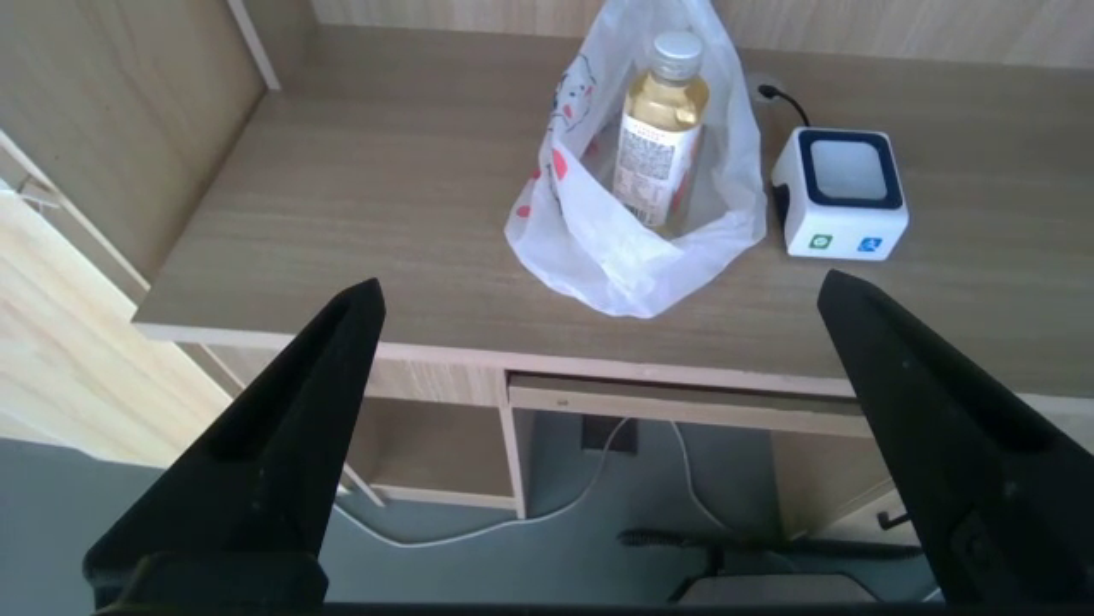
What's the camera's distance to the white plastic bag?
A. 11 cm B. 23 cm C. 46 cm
C
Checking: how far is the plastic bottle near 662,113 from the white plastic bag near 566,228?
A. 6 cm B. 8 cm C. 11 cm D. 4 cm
C
